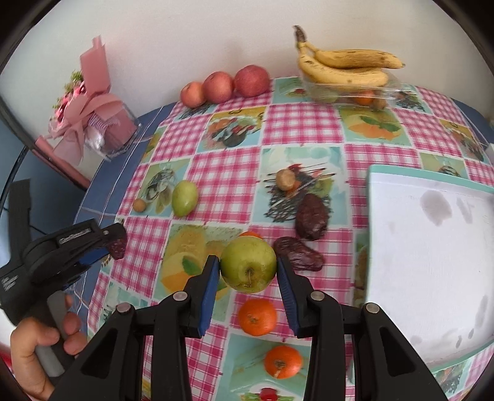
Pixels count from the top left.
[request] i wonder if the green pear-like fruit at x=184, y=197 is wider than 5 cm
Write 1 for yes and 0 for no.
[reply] 0
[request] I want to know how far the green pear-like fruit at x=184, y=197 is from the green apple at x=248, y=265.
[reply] ~16.5 cm
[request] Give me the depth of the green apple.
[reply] 10.9 cm or so.
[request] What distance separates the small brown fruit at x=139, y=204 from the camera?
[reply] Depth: 29.1 cm.
